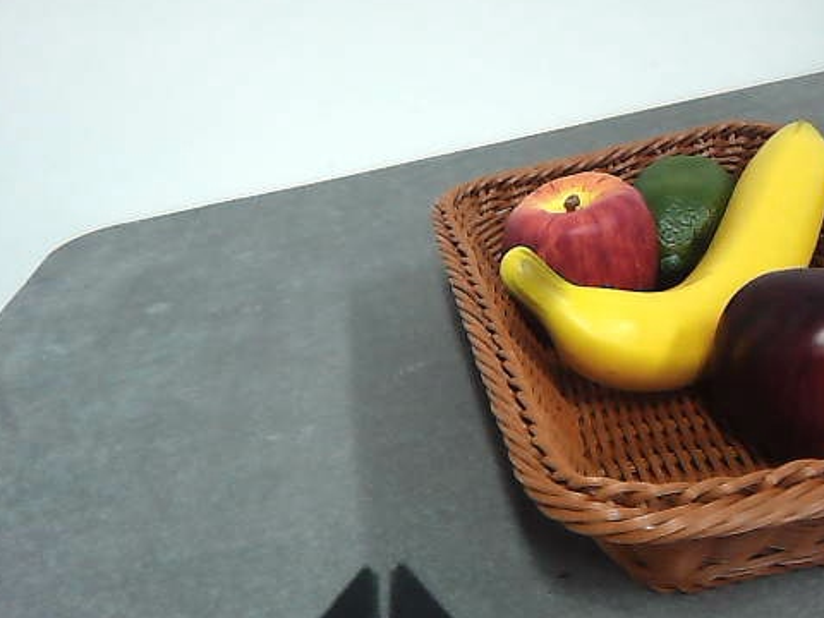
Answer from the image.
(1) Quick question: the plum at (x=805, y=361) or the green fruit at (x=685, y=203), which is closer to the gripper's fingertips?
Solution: plum
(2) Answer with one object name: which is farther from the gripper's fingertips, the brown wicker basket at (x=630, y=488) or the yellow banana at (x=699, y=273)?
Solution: yellow banana
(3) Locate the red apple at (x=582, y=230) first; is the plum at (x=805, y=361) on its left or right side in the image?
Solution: right
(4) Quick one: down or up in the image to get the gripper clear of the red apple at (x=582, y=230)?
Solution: down
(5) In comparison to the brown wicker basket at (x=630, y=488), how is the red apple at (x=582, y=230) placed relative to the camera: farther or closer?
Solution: farther
